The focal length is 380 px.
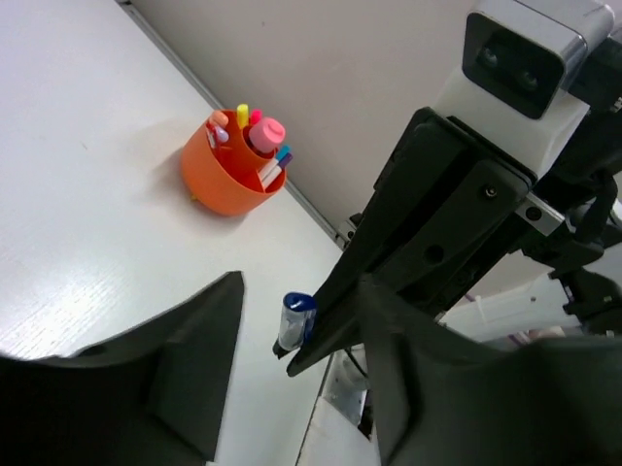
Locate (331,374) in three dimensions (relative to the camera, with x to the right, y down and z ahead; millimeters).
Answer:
(28, 231, 624)

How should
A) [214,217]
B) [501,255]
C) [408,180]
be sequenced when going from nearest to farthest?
[408,180], [501,255], [214,217]

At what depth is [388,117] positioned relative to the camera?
720mm

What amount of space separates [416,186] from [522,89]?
53 millimetres

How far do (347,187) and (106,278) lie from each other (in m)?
0.526

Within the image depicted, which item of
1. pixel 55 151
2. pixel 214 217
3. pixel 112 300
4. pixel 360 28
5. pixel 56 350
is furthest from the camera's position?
pixel 360 28

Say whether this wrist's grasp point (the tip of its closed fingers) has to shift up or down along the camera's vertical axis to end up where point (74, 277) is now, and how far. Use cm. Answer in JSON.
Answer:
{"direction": "down", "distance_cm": 2.9}

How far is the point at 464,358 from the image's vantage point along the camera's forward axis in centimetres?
6.6

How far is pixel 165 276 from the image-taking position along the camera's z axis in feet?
1.612

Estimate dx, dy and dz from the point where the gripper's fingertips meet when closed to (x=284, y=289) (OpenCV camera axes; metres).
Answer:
(-0.044, 0.076, 0.489)

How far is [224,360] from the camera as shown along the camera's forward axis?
11.7 cm

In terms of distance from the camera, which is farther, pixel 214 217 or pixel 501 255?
pixel 214 217

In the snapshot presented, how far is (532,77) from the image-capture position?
0.435 ft

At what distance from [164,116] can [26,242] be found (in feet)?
0.994

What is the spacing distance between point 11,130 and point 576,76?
0.534 meters

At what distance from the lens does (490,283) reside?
88.5cm

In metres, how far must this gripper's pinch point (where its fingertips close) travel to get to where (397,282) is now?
0.048

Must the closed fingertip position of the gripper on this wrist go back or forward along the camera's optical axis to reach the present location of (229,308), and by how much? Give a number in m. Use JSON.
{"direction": "back", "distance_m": 0.023}

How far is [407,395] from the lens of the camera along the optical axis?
68mm

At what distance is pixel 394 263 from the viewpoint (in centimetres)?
16.8

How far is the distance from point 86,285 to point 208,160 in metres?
0.216

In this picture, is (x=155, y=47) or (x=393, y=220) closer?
(x=393, y=220)

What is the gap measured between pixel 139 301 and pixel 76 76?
1.094 feet

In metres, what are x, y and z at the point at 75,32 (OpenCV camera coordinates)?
(-0.354, -0.297, 0.557)

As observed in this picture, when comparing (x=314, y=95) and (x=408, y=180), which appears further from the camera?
(x=314, y=95)

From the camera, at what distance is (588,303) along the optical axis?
0.445 metres

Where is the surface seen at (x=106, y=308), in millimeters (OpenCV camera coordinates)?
(-232, 83, 421)
